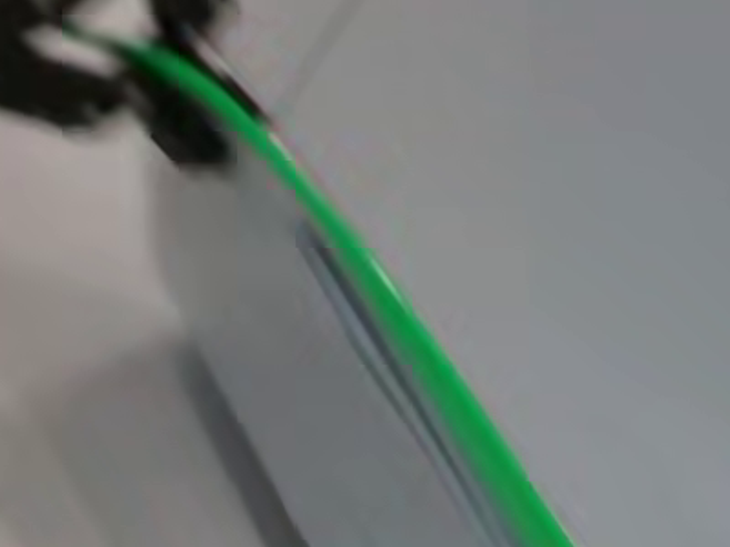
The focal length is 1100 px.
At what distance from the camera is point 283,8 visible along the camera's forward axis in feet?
2.08

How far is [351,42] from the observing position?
1.913ft

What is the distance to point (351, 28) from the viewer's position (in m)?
0.58

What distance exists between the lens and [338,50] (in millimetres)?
590

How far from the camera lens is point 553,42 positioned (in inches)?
18.64

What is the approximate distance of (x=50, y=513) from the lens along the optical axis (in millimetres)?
457

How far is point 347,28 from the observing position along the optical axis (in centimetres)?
58.7

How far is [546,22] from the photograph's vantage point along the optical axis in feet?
1.57

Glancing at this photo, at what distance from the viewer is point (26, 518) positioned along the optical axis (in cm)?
44.9
